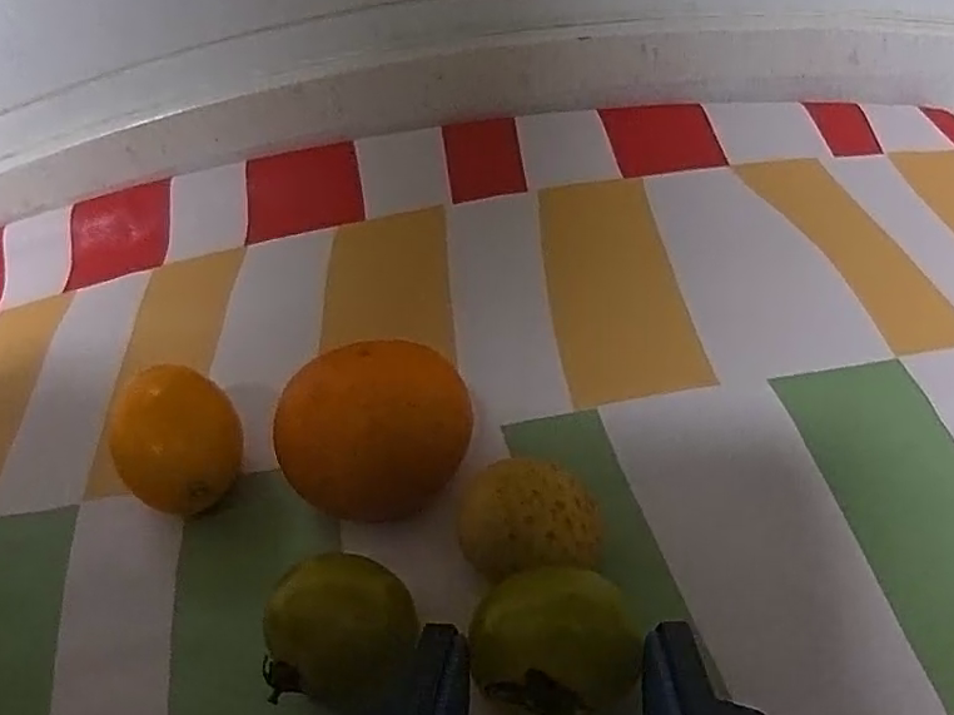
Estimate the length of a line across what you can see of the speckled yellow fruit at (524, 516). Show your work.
Actual span ≈ 2.6 cm
Edges: (456, 527), (597, 506)
Span in the image = √((597 − 456)² + (527 − 506)²) = 143 px
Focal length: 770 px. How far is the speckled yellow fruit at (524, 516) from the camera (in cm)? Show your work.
Depth = focal length × actual span ÷ span in the image = 770 × 2.6 ÷ 143 = 14.0 cm
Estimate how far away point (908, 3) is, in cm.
28.2
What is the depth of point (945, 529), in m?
0.16
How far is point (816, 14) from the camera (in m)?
0.28
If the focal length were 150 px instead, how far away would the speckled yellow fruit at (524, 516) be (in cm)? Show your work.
Depth = focal length × actual span ÷ span in the image = 150 × 2.6 ÷ 143 = 2.7 cm
